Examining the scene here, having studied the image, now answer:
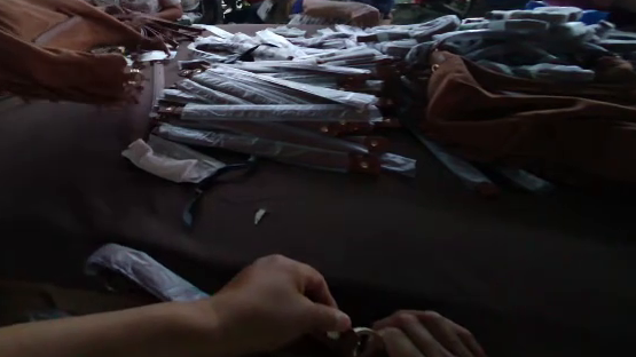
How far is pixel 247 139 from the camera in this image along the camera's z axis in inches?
21.55

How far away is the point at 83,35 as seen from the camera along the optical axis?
485 millimetres

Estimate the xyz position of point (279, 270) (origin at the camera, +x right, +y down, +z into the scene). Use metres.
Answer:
(-0.035, 0.093, 0.331)

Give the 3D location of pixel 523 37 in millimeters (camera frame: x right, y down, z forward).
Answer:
(390, -364, 774)

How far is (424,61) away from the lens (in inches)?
28.37

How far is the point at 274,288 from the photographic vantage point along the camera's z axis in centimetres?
31.3

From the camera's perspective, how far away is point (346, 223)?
1.581 ft

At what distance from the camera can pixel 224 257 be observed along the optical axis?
41.8 cm

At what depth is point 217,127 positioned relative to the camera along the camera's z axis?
0.560m

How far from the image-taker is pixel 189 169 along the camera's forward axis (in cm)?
50.5

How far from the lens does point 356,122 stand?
23.17 inches

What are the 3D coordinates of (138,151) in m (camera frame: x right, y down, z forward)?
(-0.270, -0.043, 0.520)
